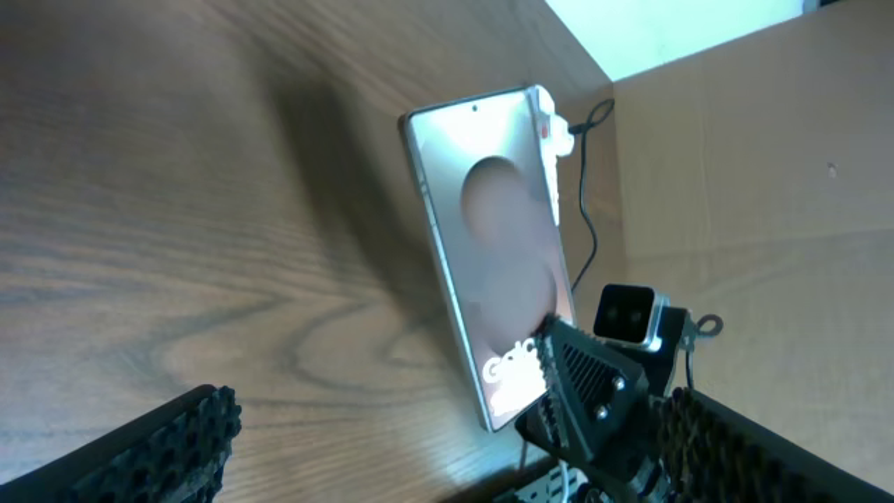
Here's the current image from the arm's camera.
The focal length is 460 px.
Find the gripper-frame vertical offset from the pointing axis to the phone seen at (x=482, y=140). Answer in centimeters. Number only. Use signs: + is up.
2.5
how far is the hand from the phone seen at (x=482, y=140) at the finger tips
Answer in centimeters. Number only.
14.8
